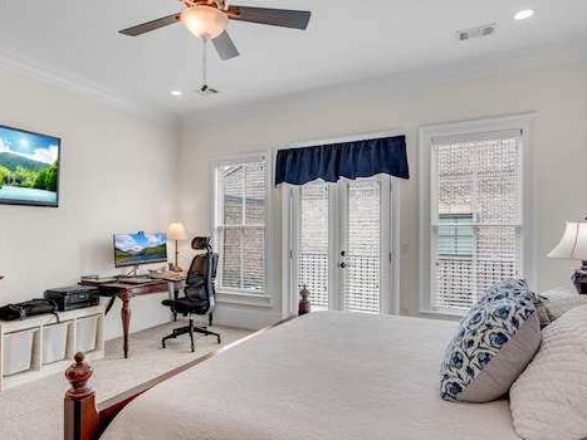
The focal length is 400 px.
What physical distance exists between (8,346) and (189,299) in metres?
1.68

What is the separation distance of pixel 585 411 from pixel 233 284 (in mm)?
4411

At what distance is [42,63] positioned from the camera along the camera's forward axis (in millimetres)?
3702

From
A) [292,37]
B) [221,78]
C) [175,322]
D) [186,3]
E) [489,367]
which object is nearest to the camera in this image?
[489,367]

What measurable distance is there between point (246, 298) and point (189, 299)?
904 millimetres

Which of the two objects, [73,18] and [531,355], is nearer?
[531,355]

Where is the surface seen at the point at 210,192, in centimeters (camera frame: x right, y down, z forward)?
(-111, -36, 534)

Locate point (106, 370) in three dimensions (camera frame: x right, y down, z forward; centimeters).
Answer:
(-166, 133, 352)

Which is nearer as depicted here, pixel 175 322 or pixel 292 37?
pixel 292 37

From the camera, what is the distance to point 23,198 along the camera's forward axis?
11.9 ft

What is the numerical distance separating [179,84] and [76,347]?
287 cm

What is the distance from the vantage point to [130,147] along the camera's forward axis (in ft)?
15.9

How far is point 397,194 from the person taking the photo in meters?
4.24

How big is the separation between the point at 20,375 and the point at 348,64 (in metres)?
3.96

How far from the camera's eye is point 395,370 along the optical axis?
170 centimetres

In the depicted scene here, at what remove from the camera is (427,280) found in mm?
4060

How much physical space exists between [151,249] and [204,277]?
89 cm

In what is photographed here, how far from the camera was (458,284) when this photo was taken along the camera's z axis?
3963 mm

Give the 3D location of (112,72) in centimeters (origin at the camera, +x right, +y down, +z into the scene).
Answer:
(-183, -149, 399)

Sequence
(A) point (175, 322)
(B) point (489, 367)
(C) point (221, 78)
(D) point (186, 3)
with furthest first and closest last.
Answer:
(A) point (175, 322), (C) point (221, 78), (D) point (186, 3), (B) point (489, 367)

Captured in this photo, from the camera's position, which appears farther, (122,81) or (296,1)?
(122,81)

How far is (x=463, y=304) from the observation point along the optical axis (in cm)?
394

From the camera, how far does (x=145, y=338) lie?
455 cm
